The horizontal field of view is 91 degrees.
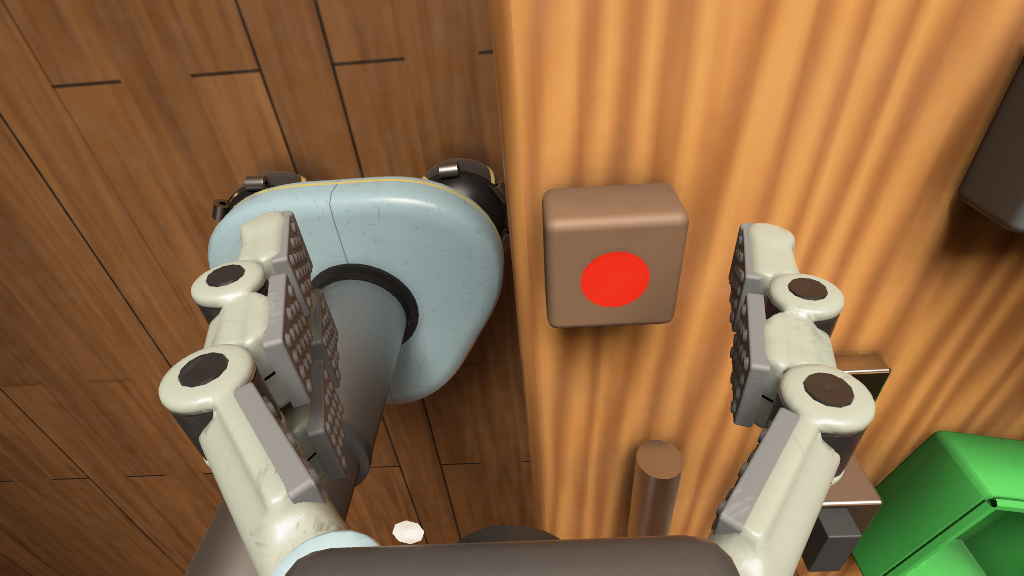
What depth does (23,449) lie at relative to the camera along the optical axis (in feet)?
5.195

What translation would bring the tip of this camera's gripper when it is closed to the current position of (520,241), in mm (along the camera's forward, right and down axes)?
(62, 1, -12)

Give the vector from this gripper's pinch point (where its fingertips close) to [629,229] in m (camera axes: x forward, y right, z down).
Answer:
(0.021, 0.036, -0.012)

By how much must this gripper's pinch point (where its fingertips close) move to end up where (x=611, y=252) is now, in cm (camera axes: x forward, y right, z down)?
(2.5, 3.1, -0.5)

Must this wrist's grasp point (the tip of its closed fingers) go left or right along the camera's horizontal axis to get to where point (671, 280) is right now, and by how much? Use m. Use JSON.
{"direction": "right", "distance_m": 0.053}

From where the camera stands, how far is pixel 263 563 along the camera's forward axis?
65 mm

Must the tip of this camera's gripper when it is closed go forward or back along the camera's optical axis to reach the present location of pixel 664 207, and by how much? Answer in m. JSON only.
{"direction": "forward", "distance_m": 0.023}

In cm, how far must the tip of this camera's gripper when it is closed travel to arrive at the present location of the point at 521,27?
7.5

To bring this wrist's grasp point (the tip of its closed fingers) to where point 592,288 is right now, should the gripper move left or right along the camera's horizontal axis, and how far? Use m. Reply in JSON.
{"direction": "right", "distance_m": 0.026}

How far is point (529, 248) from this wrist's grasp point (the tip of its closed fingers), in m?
0.061

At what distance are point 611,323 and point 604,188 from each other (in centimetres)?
5.0

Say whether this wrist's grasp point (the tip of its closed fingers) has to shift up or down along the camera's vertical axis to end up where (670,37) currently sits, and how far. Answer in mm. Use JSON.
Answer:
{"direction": "up", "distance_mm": 71}

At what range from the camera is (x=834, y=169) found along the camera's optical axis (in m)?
0.183

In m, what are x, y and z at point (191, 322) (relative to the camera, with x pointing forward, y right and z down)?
(1.263, -0.797, 0.086)

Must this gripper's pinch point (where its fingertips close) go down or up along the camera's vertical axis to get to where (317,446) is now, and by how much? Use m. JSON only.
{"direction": "down", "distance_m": 0.041}

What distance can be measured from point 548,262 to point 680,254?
45mm

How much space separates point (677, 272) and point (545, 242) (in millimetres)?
48

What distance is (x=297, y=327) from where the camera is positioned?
0.105 m

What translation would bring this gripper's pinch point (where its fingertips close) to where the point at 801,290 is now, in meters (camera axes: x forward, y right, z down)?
(-0.035, 0.060, 0.007)

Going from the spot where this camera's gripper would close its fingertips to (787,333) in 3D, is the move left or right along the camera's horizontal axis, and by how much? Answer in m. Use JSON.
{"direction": "right", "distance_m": 0.053}
